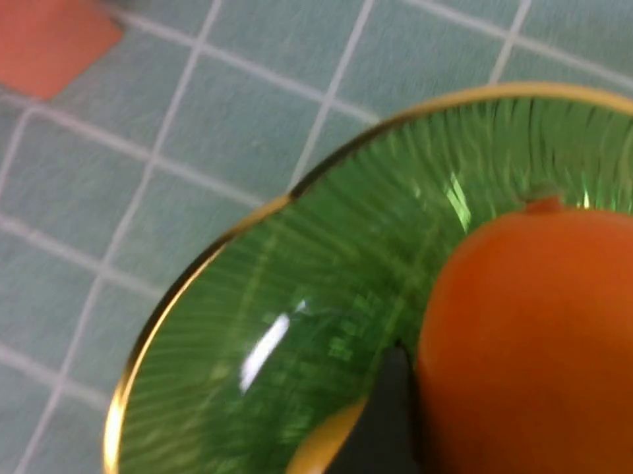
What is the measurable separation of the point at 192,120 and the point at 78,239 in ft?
0.19

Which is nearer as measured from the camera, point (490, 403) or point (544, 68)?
point (490, 403)

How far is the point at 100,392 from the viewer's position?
211 millimetres

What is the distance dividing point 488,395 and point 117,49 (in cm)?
18.7

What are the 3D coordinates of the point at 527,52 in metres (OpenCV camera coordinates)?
(0.070, -0.061, 0.197)

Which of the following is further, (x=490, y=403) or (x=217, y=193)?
(x=217, y=193)

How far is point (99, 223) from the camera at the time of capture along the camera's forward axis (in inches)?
8.53

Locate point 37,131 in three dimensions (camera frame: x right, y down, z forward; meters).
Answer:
(-0.101, -0.038, 0.223)

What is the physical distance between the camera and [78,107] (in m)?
0.22

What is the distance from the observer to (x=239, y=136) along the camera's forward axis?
211mm

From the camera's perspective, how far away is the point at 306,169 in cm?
20.3

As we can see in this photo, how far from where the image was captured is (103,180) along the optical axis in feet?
0.72

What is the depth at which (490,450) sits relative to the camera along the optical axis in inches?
3.51

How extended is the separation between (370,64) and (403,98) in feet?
0.05

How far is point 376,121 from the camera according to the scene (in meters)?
0.20

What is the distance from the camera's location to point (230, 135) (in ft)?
0.69

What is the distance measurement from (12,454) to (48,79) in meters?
0.13

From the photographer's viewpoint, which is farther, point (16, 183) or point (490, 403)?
point (16, 183)

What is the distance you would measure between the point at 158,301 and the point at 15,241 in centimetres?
5.6

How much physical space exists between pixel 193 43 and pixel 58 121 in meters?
0.06

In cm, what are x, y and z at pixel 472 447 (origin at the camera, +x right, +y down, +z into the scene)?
(2.4, 3.2, 9.1)
